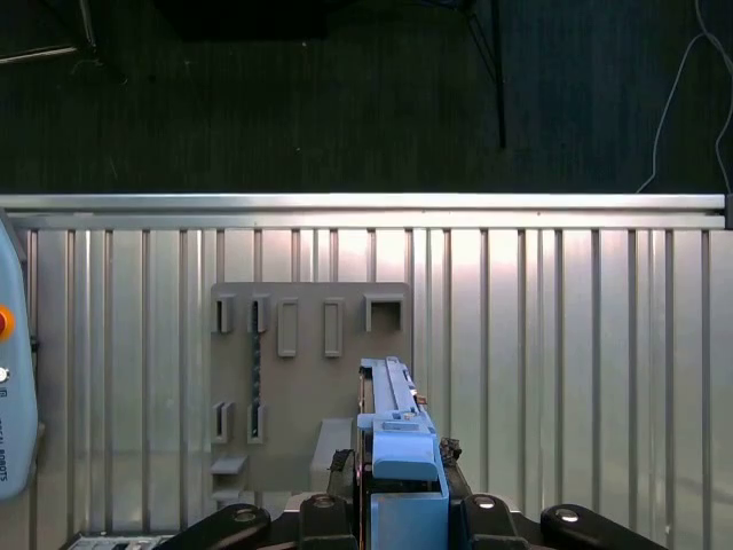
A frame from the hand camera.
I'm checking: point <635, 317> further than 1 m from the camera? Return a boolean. false
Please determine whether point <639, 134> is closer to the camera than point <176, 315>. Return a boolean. false
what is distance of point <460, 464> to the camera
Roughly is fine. ~0.47 m
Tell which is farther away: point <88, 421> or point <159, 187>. point <159, 187>
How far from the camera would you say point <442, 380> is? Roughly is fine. ~0.48 m
